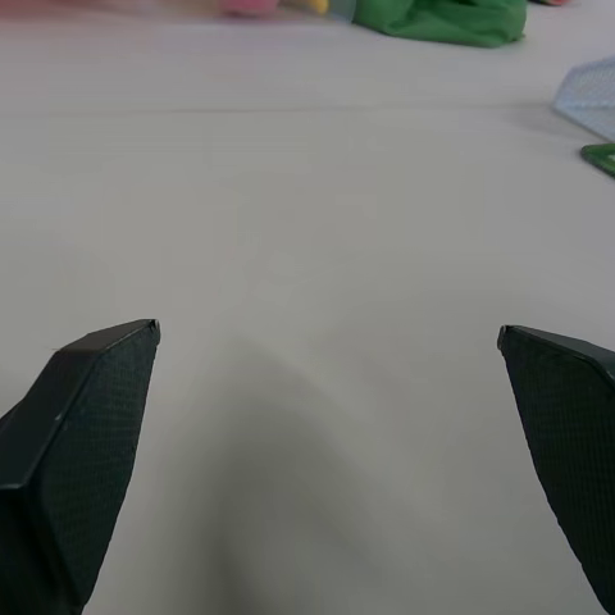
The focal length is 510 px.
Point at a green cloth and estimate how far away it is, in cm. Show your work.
Position in the image: (467, 22)
Edges: (358, 23), (524, 23)
Size in pixels = 524 - 358 = 166 px
True size: about 15.6 cm
Distance from the camera = focal length * true size / size in pixels = 510 * 15.6 / 166 = 47.9 cm
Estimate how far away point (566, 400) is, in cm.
7.9
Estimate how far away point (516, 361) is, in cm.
9.5
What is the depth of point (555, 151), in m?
0.290
